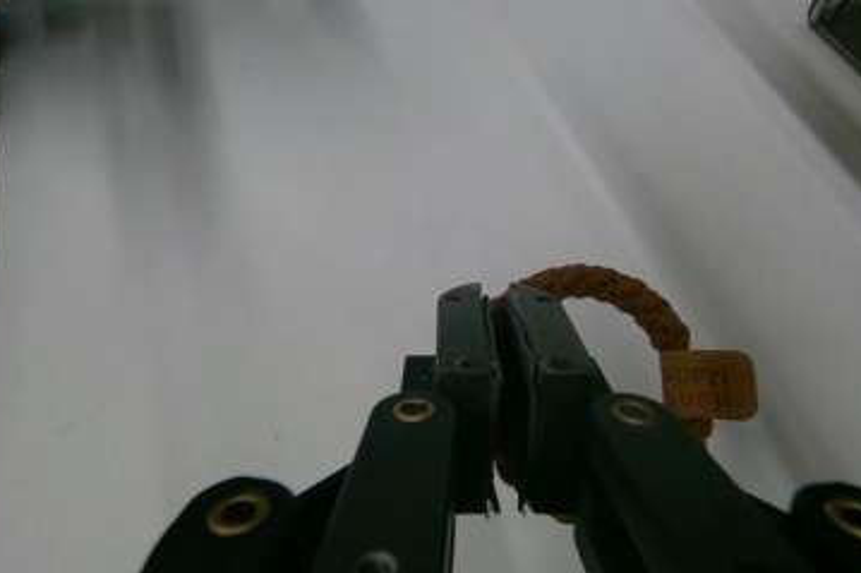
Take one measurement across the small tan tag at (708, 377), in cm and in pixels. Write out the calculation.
Physical span ~ 1.1 cm
Edge pixels: (708, 351), (708, 418)
Span in the image = 418 - 351 = 67 px
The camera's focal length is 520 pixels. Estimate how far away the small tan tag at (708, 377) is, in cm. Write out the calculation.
Distance from the camera = focal length * physical span / span in the image = 520 * 1.1 / 67 = 8.5 cm
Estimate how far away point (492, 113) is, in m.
0.199
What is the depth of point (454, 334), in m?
0.087
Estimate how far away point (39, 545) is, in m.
0.163
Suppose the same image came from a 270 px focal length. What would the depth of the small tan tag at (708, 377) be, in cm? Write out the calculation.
Distance from the camera = focal length * physical span / span in the image = 270 * 1.1 / 67 = 4.4 cm
